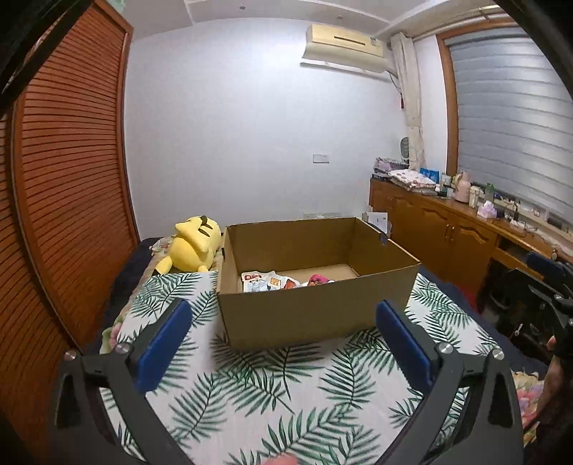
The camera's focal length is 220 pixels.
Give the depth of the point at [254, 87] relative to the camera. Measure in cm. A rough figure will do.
168 centimeters

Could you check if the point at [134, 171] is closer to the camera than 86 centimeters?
no

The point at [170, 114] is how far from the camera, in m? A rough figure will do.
1.61 meters

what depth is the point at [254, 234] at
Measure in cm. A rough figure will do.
48 centimeters

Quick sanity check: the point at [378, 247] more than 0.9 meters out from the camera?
no

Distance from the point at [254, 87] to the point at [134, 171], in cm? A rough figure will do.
141 centimeters

